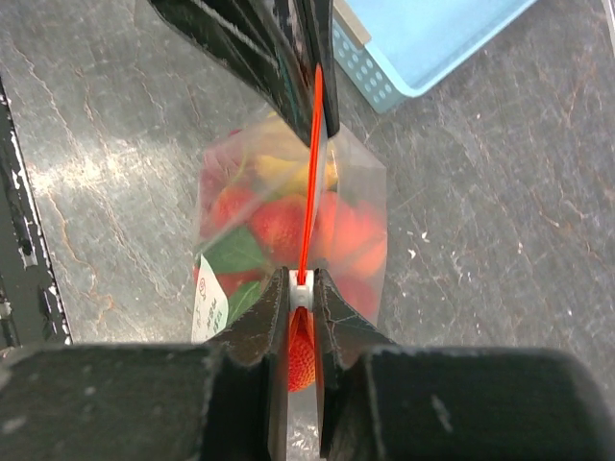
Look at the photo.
Between the spot at (594, 43) and the spot at (268, 68), which is at greater depth?
=> spot at (594, 43)
distance from the spot at (258, 369) to the spot at (268, 68) in inches?
=> 4.4
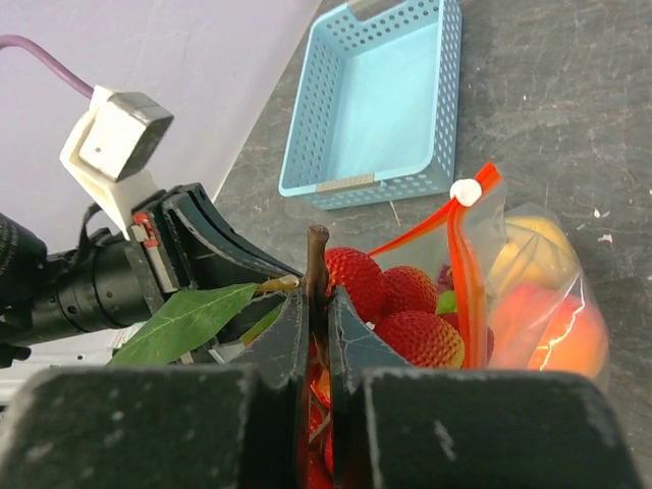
Between the spot at (305, 161) and the spot at (157, 95), which is at greater depth?
=> spot at (157, 95)
distance from the spot at (222, 132) to the spot at (296, 245) in inches?
=> 13.8
